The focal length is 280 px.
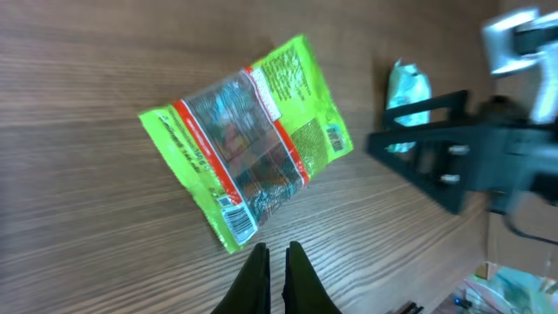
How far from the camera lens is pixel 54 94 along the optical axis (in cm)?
17.6

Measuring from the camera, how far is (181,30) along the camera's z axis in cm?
22.0

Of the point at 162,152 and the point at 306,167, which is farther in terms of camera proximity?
the point at 306,167

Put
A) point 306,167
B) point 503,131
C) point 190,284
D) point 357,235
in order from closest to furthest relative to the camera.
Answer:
point 503,131 → point 190,284 → point 306,167 → point 357,235

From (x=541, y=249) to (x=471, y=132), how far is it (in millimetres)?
728

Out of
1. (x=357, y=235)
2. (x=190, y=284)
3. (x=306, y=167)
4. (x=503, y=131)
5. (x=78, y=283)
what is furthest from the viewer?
(x=357, y=235)

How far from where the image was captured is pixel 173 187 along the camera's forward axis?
227 mm

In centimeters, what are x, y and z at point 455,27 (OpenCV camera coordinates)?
(32.5, -24.1, 51.7)

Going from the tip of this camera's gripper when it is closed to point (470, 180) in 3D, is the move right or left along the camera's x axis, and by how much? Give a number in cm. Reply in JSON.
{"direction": "right", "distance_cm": 12.6}

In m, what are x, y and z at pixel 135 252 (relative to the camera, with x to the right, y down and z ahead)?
(-0.109, 0.072, 0.213)

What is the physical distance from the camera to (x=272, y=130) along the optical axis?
0.845 feet

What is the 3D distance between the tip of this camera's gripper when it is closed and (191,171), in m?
0.145

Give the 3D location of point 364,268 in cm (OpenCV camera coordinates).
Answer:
(11.9, 15.6, 39.8)

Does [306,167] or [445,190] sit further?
[306,167]

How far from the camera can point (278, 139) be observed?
261mm

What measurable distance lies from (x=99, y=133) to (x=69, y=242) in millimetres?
76

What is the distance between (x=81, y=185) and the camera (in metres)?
0.189

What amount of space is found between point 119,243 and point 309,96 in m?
0.204

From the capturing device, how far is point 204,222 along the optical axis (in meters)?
0.245

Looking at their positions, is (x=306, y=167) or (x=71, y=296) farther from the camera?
(x=306, y=167)

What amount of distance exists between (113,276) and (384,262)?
36.9 cm

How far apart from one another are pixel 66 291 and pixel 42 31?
0.550 ft

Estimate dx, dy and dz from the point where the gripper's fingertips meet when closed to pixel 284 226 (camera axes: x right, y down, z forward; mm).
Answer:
(6, 39, 206)

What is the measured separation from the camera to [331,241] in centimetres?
35.1

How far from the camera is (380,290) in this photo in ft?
1.413

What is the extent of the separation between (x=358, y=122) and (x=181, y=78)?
0.229 meters

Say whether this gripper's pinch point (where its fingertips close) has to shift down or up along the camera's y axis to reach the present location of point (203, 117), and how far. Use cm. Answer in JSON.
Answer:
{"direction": "up", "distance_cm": 6.5}
